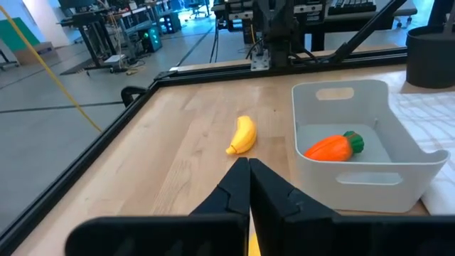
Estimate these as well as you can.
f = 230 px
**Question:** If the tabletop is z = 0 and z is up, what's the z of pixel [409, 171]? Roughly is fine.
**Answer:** 7 cm.

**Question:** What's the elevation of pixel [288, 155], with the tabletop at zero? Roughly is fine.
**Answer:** 0 cm.

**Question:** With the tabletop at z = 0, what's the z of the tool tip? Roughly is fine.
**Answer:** 17 cm.

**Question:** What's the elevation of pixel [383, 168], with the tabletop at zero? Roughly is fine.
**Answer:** 8 cm.

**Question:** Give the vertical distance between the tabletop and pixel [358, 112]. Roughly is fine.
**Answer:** 3 cm.

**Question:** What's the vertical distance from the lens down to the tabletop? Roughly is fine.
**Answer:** 25 cm.

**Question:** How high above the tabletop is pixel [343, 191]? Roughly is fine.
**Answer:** 4 cm.

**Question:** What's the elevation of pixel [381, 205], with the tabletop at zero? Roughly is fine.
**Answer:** 2 cm.

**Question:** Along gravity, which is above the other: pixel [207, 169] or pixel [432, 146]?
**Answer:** Pixel [432, 146].

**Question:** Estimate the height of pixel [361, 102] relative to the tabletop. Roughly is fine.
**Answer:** 5 cm.

